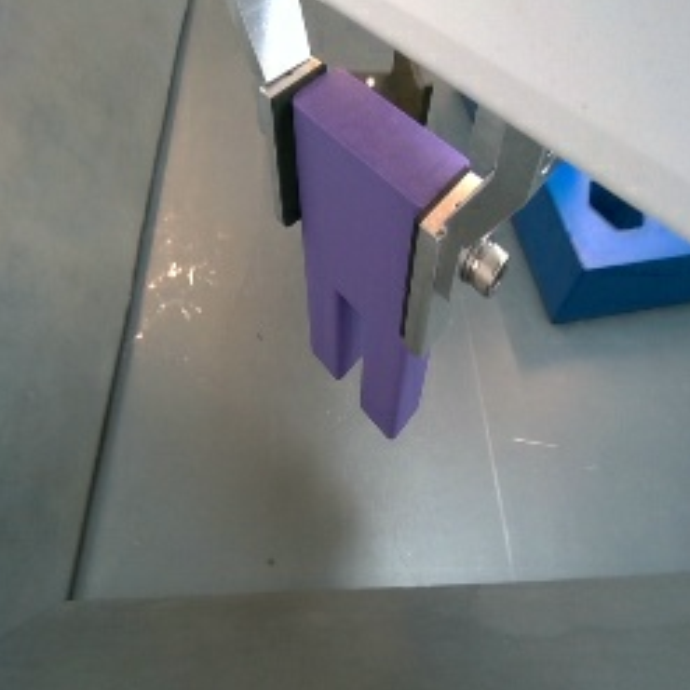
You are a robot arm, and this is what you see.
Estimate depth: point column 272, row 677.
a) 9.1cm
b) 2.2cm
c) 4.5cm
d) 18.4cm

d

depth of point column 132, row 29
a) 39.2cm
b) 81.5cm

a

What's the depth of point column 124, row 342 in this frame?
a) 14.9cm
b) 30.6cm
c) 62.7cm

b

Please tell me the depth of point column 199, row 280 as seen from the camera.
a) 52.9cm
b) 33.1cm
c) 20.7cm

b

Tell me the distance from the viewpoint to point column 127, row 40.
a) 38.3cm
b) 60.8cm

a

From point column 127, row 40, how far is point column 272, row 677?
a) 21.3cm
b) 76.6cm
c) 40.4cm
d) 11.2cm

c

